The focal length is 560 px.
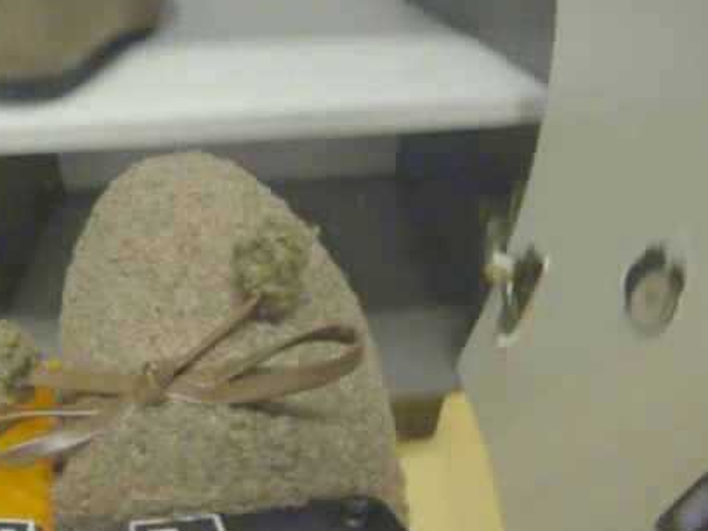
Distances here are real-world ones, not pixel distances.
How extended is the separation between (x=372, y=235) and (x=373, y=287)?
76mm

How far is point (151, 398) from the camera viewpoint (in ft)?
0.362

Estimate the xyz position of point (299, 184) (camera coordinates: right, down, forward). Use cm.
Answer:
(-5.8, -9.7, 58.3)

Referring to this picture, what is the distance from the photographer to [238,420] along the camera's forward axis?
112mm

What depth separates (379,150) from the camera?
592 mm

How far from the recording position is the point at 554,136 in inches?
10.47

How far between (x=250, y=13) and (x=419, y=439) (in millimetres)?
464

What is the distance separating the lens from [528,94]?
0.266 m

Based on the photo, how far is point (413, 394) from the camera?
1.269 ft

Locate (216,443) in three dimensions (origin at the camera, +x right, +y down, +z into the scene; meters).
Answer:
(-0.023, 0.041, 0.105)

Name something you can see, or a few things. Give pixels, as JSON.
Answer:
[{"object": "white shelf", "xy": [323, 96]}]

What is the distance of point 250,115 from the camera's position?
23.9 centimetres

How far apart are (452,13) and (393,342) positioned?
270mm

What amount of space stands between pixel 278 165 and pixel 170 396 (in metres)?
0.493

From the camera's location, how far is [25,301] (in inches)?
15.41
